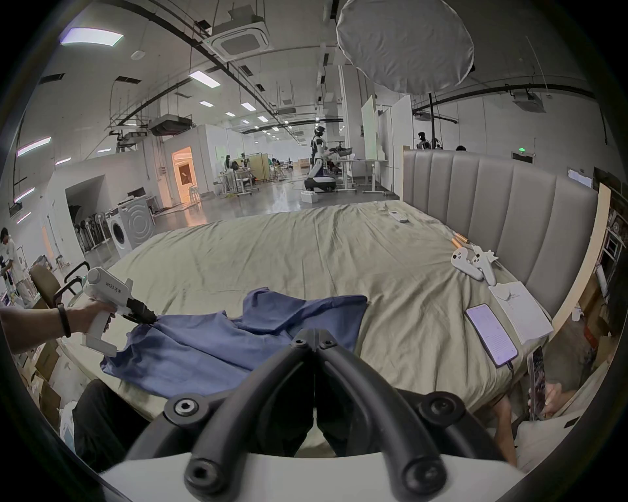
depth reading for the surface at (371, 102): 299.1 centimetres
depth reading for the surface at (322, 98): 572.3 centimetres
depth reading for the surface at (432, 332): 30.0 centimetres
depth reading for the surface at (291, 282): 50.1 centimetres
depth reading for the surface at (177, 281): 53.5 centimetres
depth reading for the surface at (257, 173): 664.1 centimetres
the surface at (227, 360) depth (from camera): 28.2 centimetres
